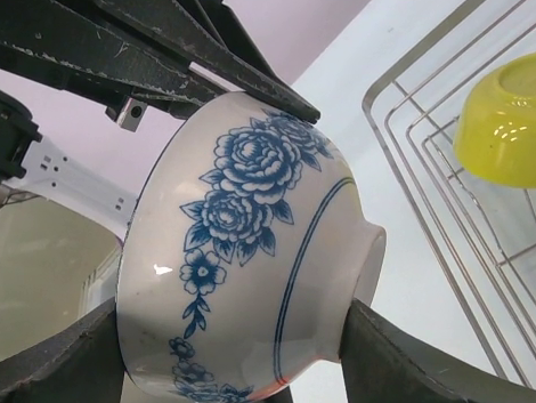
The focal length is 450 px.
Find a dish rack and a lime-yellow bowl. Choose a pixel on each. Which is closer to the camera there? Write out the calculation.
Dish rack: at (516, 250), depth ≈ 37.2 cm
Lime-yellow bowl: at (528, 121), depth ≈ 28.6 cm
Compare the depths: 28.6 < 37.2
Answer: lime-yellow bowl
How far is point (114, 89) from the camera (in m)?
0.20
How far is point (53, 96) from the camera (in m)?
0.80
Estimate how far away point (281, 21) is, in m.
0.76
